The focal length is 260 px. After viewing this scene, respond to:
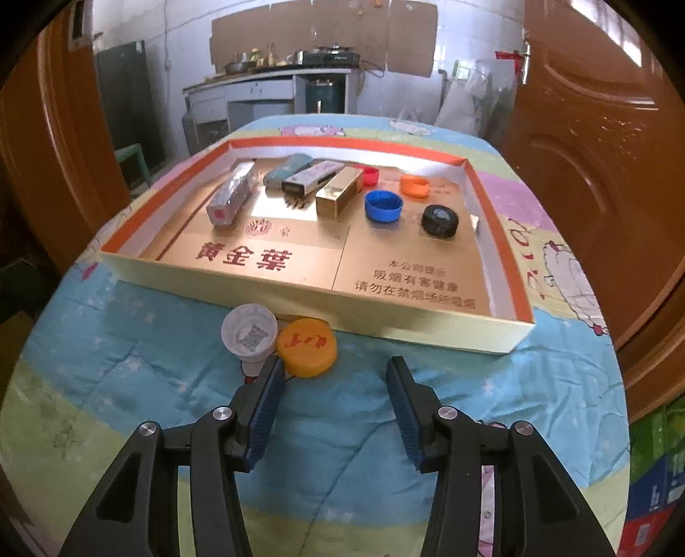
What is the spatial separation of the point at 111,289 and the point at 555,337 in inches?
13.48

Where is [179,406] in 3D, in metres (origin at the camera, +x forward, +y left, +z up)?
(0.111, 0.083, -0.059)

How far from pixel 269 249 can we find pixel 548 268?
0.239 m

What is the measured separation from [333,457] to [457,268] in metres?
0.142

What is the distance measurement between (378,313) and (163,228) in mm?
217

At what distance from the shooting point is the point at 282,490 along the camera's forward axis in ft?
0.292

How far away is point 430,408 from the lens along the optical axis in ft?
0.261

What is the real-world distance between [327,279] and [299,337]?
50 mm

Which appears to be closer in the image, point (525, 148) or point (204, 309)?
point (204, 309)

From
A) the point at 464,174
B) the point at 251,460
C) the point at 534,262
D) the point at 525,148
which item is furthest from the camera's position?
the point at 525,148

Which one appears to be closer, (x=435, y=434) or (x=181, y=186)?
(x=435, y=434)

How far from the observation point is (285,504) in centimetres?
8.5

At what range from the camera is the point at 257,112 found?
1605mm

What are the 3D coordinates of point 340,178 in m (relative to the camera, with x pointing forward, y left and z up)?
(0.208, -0.002, 0.097)

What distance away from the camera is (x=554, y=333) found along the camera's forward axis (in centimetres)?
13.9

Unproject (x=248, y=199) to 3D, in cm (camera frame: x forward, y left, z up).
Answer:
(22.6, 8.3, 8.7)

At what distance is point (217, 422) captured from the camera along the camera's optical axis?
0.070 meters

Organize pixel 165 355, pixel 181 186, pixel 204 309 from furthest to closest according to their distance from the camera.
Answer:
pixel 181 186 > pixel 204 309 > pixel 165 355

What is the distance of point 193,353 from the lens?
0.431 ft

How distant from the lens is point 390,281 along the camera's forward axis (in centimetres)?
16.4

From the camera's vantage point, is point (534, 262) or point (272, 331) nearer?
point (272, 331)

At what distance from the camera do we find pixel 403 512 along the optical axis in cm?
8.2

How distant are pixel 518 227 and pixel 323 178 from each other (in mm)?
205
